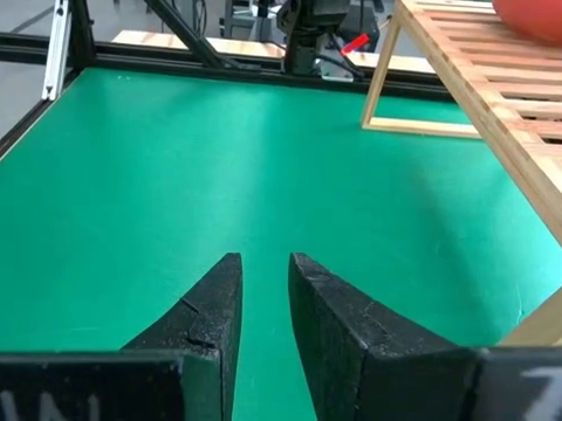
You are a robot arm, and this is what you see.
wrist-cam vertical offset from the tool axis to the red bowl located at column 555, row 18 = up: 9.5 centimetres
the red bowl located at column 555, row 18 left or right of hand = right
